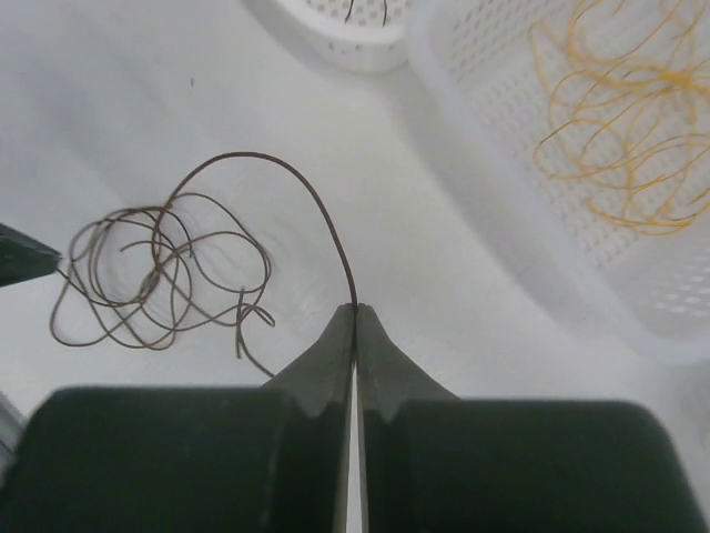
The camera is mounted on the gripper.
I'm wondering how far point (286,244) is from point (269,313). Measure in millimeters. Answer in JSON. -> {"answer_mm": 55}
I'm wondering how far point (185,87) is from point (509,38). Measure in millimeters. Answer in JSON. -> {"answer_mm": 260}
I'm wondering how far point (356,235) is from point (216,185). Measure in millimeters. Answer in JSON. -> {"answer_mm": 117}
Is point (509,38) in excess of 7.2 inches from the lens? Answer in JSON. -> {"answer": true}
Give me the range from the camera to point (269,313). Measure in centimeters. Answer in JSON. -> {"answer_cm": 33.2}
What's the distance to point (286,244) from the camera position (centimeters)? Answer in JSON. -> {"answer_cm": 33.8}
